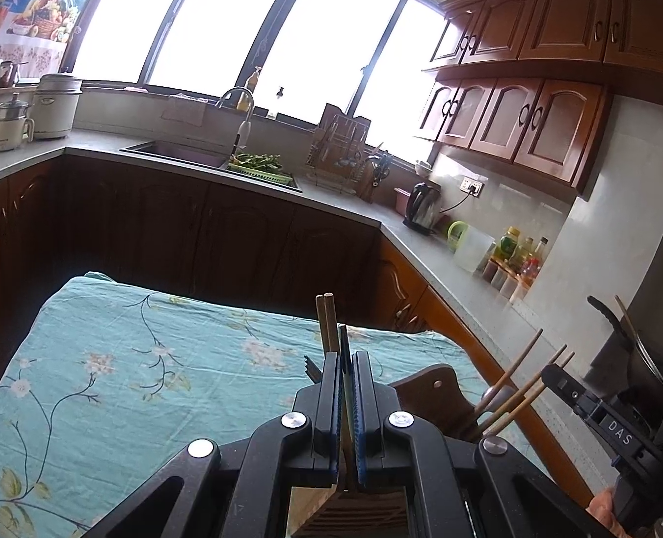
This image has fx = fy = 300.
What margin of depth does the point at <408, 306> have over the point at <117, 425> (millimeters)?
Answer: 841 millimeters
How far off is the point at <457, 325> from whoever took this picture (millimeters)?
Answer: 810 millimeters
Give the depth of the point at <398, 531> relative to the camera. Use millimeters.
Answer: 226 millimeters
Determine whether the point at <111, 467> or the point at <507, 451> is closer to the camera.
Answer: The point at <507, 451>
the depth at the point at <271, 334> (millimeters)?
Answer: 449 millimeters
